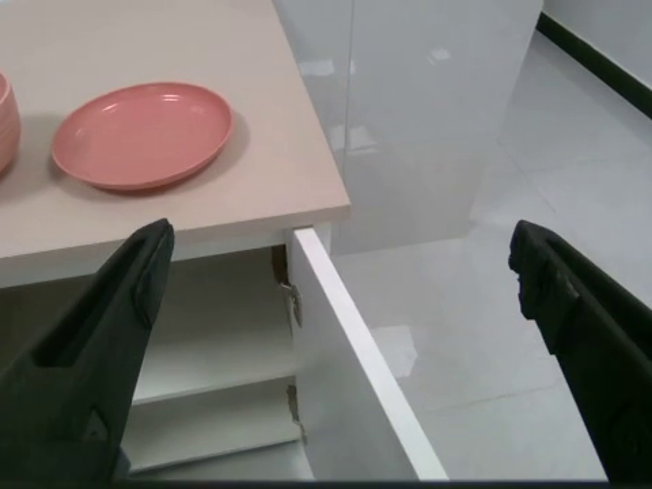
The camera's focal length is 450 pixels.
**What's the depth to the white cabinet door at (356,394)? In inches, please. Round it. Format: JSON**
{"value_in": 13}

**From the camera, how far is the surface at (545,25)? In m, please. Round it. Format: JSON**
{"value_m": 2.11}

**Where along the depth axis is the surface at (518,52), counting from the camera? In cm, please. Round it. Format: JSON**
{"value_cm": 100}

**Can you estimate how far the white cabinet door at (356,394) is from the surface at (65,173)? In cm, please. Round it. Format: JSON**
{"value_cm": 32}

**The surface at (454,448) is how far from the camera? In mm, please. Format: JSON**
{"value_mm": 983}

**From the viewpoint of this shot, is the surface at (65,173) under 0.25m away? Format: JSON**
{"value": false}

